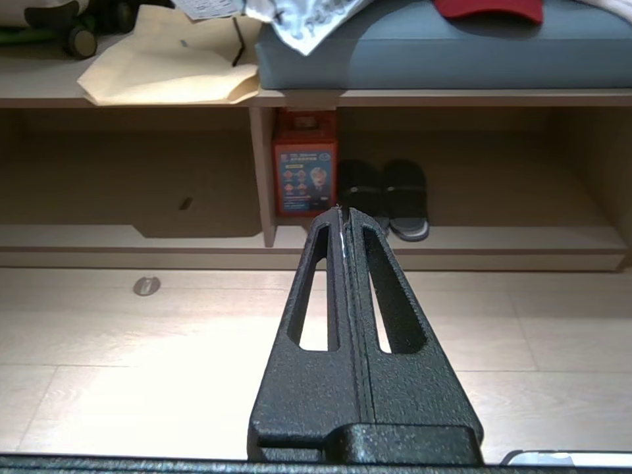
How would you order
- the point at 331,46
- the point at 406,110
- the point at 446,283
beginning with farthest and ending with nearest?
the point at 406,110 > the point at 446,283 > the point at 331,46

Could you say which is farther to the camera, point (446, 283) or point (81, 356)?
point (446, 283)

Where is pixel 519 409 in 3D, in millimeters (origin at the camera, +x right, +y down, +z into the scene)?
(361, 307, 762)

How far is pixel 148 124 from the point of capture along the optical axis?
1.29m

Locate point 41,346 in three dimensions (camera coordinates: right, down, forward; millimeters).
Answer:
(-554, 221, 842)

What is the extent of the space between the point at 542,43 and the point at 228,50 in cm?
54.5

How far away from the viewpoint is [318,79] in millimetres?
701

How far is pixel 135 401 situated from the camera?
763 mm

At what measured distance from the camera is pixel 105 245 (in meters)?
0.95

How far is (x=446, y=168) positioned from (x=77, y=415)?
1014mm

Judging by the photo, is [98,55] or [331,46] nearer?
[331,46]

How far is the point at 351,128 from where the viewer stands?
4.249 ft

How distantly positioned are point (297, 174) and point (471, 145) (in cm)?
58.7

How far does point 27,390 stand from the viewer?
2.544 ft

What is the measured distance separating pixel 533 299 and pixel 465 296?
14.8cm

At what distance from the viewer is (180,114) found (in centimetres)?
125.0

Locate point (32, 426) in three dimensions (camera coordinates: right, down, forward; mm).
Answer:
(-497, 332, 728)

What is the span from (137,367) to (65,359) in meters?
0.15

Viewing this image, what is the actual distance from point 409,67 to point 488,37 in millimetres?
126

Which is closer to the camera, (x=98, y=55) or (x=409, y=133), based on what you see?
(x=98, y=55)

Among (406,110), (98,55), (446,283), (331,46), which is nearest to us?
(331,46)

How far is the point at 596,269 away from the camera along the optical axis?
987 mm

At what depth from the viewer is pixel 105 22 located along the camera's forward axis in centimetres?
90.1
